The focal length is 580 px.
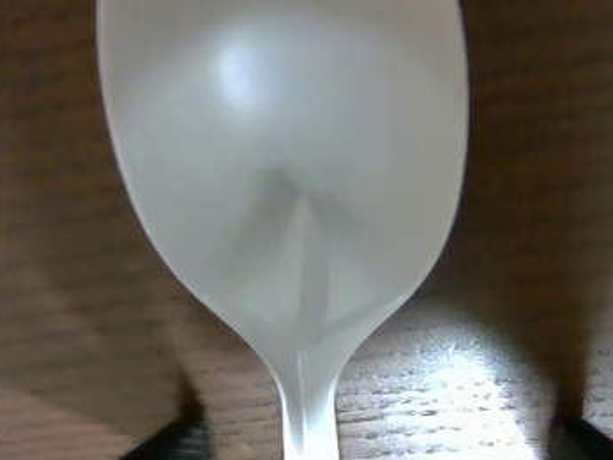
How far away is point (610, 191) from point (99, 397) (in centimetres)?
8.2

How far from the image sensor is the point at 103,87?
6.7 centimetres

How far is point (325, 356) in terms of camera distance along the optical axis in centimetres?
8.2

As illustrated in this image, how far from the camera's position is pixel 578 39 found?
0.063 metres

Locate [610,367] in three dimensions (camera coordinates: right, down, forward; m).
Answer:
(0.046, 0.021, 0.082)

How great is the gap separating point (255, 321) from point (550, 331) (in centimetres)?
4.3

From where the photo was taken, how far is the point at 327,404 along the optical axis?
0.292ft

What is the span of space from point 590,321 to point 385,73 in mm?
47

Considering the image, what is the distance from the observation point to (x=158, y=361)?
0.090 meters

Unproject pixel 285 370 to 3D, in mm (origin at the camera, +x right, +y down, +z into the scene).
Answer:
(-3, 20, 82)

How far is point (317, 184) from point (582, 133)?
3.3 centimetres

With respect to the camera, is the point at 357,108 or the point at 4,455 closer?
the point at 357,108

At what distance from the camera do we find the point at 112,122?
0.067 metres

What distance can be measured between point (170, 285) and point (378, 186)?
0.112 feet

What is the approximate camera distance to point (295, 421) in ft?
0.301

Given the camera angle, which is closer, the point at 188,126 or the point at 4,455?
the point at 188,126

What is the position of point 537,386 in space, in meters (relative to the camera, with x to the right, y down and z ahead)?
(0.036, 0.024, 0.085)

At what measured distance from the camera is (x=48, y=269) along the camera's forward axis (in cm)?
8.5

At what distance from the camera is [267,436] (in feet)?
0.312

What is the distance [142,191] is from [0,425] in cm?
5.7

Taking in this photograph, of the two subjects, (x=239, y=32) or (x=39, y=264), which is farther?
(x=39, y=264)
